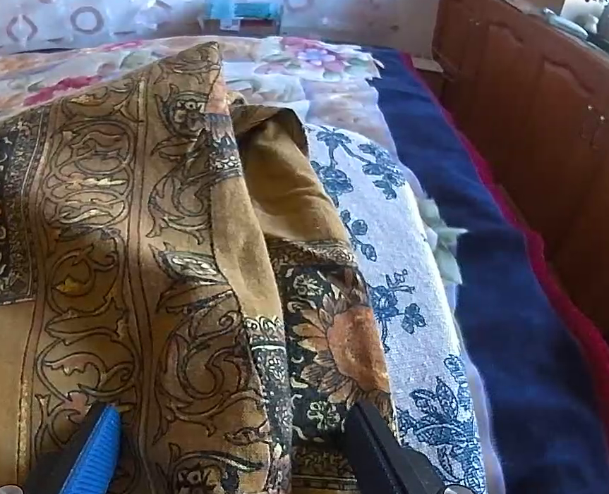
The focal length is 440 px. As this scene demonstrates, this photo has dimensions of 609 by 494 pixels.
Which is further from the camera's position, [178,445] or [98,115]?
[98,115]

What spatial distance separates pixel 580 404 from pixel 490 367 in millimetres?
131

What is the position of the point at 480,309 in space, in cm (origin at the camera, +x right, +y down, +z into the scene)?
(22.6, 7.2, 51.7)

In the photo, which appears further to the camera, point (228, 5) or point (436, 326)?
point (228, 5)

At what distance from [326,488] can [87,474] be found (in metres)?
0.059

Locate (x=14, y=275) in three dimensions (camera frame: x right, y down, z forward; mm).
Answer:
(-97, 8, 123)

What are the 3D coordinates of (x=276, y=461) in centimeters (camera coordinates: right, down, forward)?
(-0.5, 4.8, 8.9)

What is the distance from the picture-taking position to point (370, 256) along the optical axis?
17.2 cm

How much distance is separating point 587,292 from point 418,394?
1157mm

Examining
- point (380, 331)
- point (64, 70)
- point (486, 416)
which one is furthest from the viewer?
point (64, 70)

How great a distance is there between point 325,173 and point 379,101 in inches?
31.20

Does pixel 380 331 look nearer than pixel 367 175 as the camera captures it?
Yes

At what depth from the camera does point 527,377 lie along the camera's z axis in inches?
17.54

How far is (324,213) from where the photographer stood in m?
0.159

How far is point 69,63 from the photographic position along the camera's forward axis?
100.3 centimetres

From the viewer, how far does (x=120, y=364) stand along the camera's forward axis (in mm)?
107

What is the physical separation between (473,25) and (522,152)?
601mm

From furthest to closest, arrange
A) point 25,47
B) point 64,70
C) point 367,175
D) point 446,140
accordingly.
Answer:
1. point 25,47
2. point 64,70
3. point 446,140
4. point 367,175

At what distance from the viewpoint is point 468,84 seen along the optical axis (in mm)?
1618

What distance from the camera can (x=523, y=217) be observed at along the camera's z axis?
1.319 meters

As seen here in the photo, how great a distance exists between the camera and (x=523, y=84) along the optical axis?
4.103 feet

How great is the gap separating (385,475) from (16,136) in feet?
0.587

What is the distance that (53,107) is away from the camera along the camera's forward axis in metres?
0.155
